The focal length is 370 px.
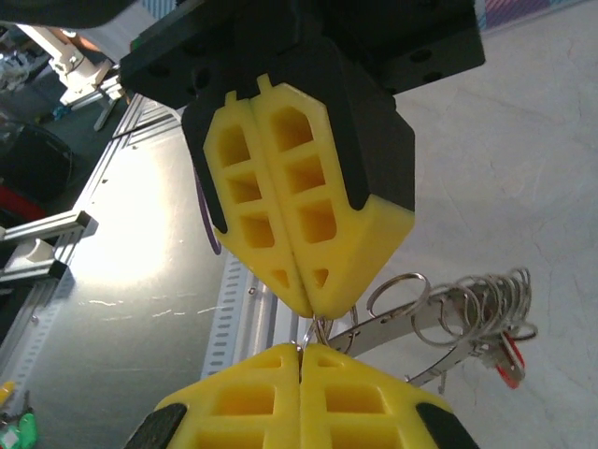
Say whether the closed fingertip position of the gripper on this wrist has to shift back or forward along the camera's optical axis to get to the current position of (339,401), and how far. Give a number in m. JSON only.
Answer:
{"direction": "back", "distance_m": 0.021}

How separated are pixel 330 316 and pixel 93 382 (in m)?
0.51

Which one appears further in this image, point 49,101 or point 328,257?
point 49,101

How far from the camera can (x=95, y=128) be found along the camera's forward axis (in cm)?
342.8

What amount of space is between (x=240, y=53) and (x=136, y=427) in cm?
46.0

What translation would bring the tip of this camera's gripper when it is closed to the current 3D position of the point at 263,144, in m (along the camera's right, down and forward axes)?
(-0.010, -0.056, 0.001)

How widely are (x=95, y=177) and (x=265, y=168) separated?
883 mm

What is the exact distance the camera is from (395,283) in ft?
1.22

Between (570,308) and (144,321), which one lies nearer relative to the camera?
(570,308)

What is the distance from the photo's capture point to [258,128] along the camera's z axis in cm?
9.3

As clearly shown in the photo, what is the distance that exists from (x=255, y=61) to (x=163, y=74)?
38mm

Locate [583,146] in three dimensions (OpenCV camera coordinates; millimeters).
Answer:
(291, -80, 367)

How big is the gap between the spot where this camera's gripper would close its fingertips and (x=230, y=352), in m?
0.35

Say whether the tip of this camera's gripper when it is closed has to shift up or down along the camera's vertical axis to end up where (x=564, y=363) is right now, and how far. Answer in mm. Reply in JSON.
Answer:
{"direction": "down", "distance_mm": 70}

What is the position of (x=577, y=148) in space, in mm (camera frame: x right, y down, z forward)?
(287, -78, 368)

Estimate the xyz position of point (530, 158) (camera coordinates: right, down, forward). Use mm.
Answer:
(250, -71, 385)

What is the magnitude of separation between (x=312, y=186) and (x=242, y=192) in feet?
0.07

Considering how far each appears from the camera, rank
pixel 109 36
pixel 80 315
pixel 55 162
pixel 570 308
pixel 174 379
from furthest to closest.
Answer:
pixel 55 162 > pixel 80 315 > pixel 174 379 > pixel 109 36 > pixel 570 308

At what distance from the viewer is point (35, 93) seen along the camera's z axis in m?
3.91

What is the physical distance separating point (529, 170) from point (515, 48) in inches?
8.38

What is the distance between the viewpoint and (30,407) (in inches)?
20.43

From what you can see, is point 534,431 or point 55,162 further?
point 55,162

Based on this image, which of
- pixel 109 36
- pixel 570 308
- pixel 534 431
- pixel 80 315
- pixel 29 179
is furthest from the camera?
pixel 29 179

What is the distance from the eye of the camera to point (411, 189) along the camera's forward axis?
11.0 centimetres

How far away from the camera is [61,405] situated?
0.49 metres

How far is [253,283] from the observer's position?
0.46 meters

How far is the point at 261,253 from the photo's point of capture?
102 mm
